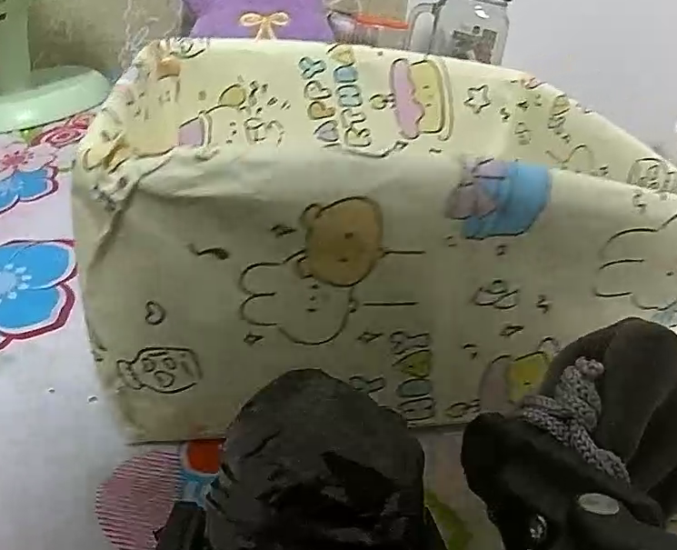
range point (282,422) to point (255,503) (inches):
0.6
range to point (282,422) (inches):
3.9
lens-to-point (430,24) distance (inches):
21.3
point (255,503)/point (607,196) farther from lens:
point (607,196)
